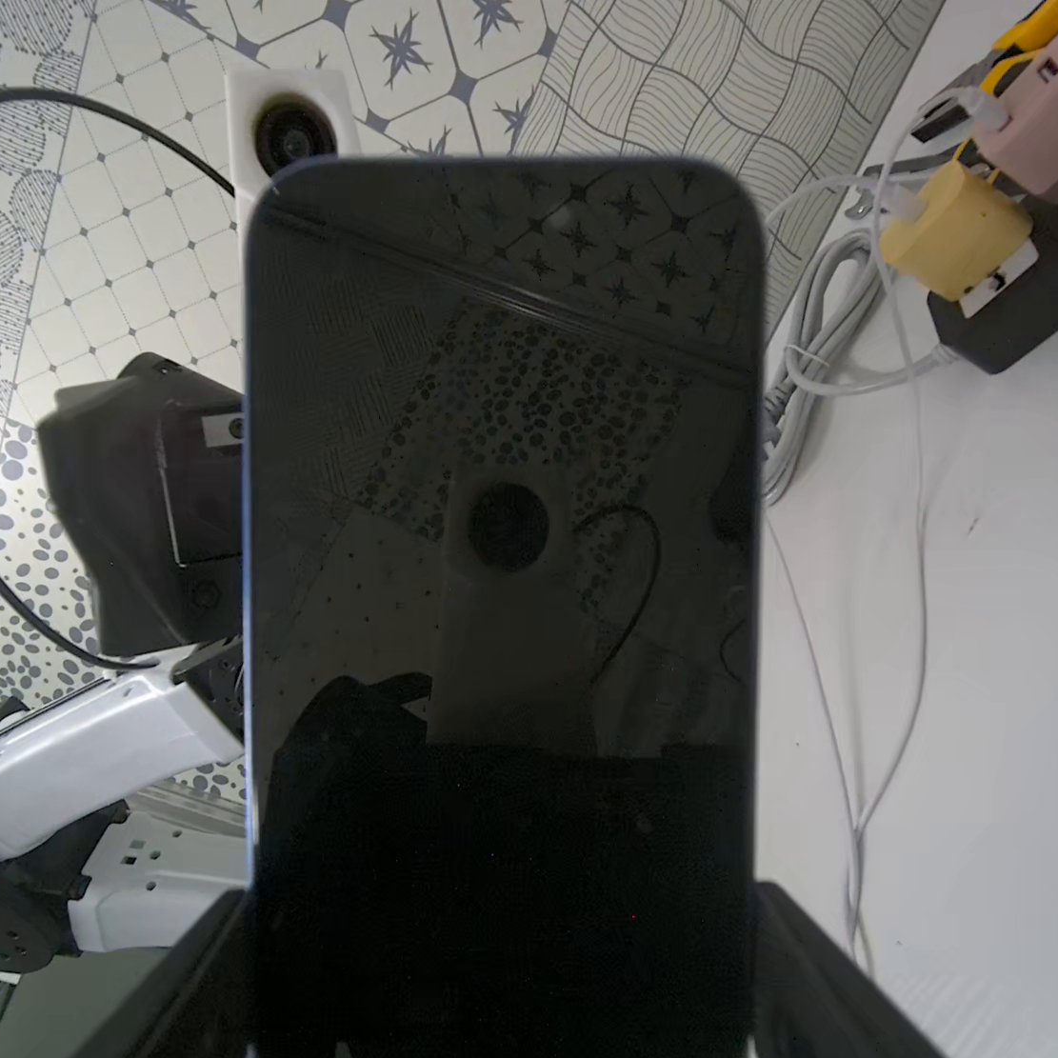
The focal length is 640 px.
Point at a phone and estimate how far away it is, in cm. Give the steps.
Pixel: (499, 414)
Edges: (248, 648), (754, 648)
Size in the image = 754 - 248 = 506 px
Real size ≈ 6.8 cm
Depth = focal length · real size / size in the image = 640 · 6.8 / 506 = 8.6 cm
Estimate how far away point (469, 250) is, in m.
0.083
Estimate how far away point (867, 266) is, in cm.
42.2
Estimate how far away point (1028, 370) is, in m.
0.305
